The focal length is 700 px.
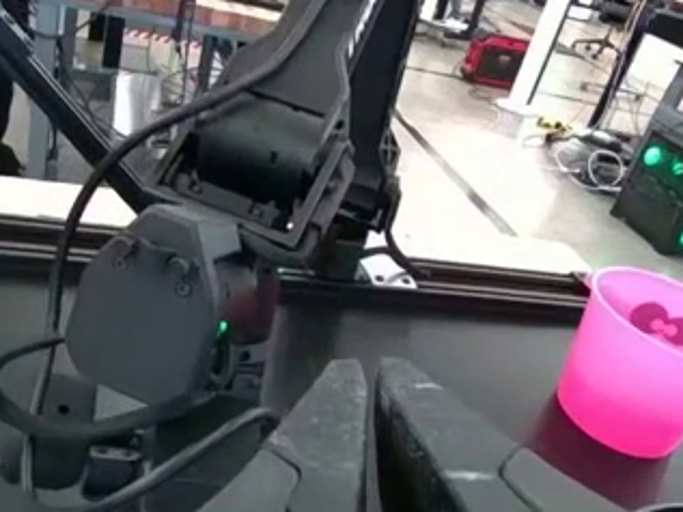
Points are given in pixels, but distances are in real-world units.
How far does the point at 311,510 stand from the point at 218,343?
218mm

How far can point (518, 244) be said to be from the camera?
913 mm

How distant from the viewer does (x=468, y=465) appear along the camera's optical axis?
70 millimetres

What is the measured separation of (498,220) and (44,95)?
2862 mm

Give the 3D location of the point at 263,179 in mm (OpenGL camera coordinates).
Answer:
(-37, 35, -327)

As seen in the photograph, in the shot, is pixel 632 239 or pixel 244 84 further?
pixel 632 239

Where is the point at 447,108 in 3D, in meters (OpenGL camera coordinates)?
(0.676, 0.952, -4.609)

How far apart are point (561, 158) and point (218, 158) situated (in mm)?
4177

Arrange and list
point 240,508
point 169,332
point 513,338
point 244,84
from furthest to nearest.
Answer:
1. point 513,338
2. point 244,84
3. point 169,332
4. point 240,508

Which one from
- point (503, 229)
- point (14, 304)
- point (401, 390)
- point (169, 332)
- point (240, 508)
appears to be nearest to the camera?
point (240, 508)

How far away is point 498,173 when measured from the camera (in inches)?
149.48

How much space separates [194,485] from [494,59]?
16.530 ft

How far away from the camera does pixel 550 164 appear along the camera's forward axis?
413.5 cm

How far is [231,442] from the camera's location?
1.042ft

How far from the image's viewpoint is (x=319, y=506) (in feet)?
0.200

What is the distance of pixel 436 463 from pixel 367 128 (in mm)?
537

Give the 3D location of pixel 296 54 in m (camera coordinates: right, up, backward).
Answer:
(-0.023, 0.099, -0.349)

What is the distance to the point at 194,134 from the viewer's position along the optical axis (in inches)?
13.17

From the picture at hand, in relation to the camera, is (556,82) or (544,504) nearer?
(544,504)

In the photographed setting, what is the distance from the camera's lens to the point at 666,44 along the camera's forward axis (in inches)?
140.82

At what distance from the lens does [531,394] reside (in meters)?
0.653

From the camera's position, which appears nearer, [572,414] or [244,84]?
[244,84]

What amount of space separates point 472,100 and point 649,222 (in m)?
1.792
